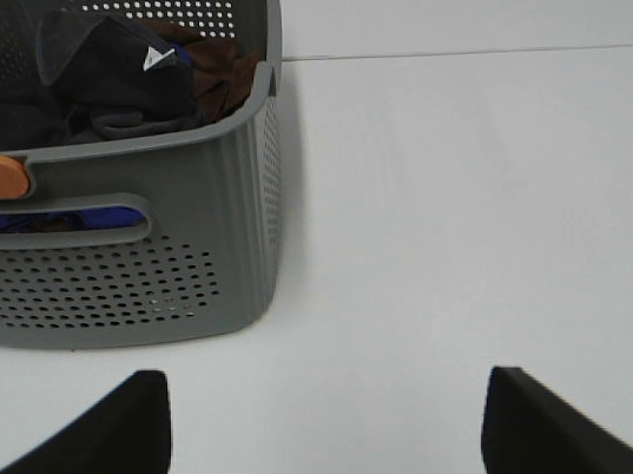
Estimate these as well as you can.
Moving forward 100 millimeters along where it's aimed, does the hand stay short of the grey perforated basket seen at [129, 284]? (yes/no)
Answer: Yes.
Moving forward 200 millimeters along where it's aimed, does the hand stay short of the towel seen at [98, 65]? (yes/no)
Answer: Yes.
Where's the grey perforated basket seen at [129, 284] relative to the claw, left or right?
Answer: left
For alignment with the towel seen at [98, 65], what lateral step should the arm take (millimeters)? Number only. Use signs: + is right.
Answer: -160
